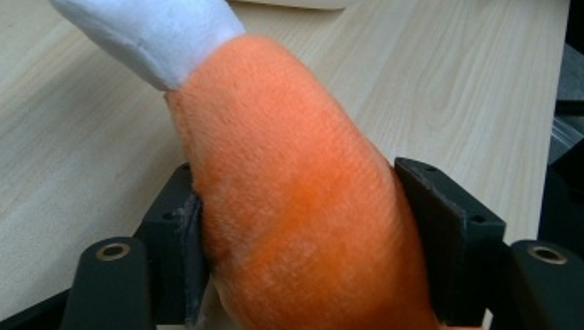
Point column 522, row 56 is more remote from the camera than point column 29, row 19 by 10.6 centimetres.
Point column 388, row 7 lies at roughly 21.7 centimetres from the camera.
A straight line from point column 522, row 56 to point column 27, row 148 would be 27.6 centimetres long.
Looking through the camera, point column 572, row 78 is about 147.3 centimetres away.
